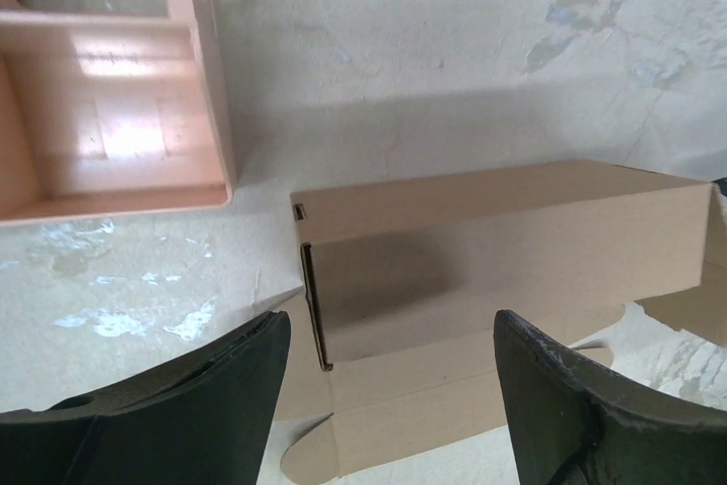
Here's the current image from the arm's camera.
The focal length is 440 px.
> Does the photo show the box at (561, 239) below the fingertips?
no
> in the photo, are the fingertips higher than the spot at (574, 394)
yes
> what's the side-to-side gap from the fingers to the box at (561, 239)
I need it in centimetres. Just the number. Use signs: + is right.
6.7
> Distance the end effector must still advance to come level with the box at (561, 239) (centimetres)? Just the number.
3.6
